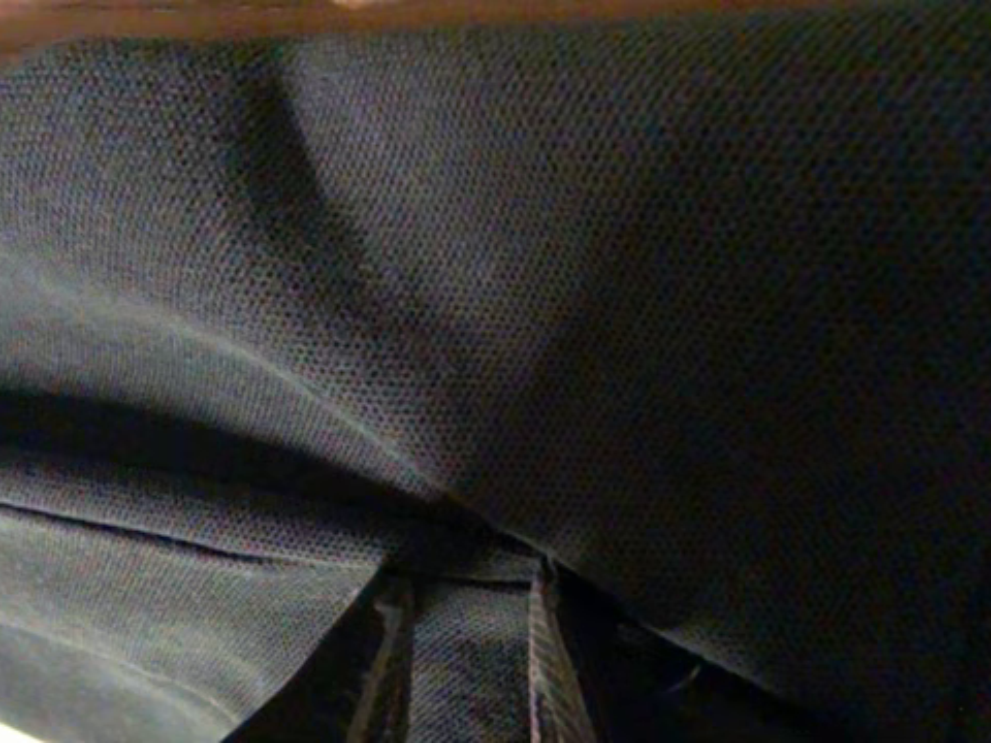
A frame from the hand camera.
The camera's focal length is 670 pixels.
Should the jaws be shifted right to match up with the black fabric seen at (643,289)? Yes.
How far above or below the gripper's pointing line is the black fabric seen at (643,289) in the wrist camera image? Up by 5 centimetres.
